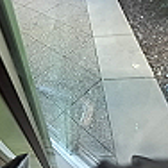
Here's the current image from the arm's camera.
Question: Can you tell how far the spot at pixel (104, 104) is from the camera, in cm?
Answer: 124.9 centimeters.

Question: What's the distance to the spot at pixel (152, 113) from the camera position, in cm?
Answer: Roughly 121.6 centimeters from the viewpoint.

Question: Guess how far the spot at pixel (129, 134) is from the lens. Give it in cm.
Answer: Looks like 112.9 centimeters.

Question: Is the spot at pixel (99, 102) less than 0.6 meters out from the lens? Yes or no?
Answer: No.

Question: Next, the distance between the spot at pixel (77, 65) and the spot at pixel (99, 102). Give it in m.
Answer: Straight line: 0.402 meters.

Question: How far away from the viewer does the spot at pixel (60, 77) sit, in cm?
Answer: Around 136.3 centimeters.

